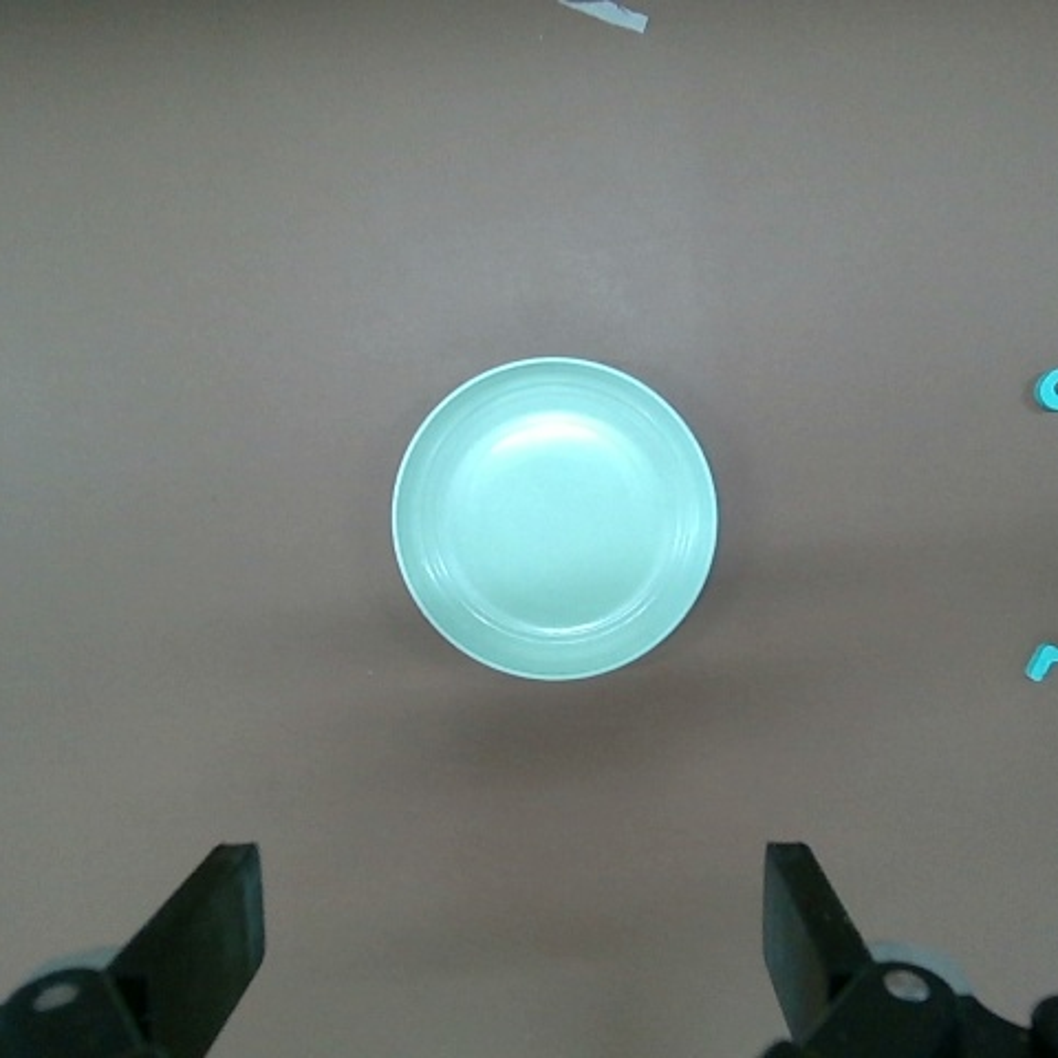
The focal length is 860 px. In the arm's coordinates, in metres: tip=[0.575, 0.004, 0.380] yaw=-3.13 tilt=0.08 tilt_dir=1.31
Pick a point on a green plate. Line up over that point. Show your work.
Green plate: pixel (554, 516)
Going straight down, the gripper lands at: (565, 540)
Error right in the picture ~ -0.007 m
Error up in the picture ~ 0.015 m
Picture right, in the arm's axes = (cos(yaw), sin(yaw)) = (cos(-3.13), sin(-3.13)) = (-1.000, -0.012)
Picture up, in the arm's axes = (-sin(yaw), cos(yaw)) = (0.012, -1.000)
Move = error right * picture right + error up * picture up = -0.007 * (-1.000, -0.012) + 0.015 * (0.012, -1.000) = (0.007, -0.015) m
Goal = tip + move = (0.575, 0.004) + (0.007, -0.015) = (0.582, -0.011) m
Length of the move = sqrt(0.007**2 + (-0.015)**2) = 0.017 m
Lined up already (within 0.02 m)? 0.017 < 0.02, so yes
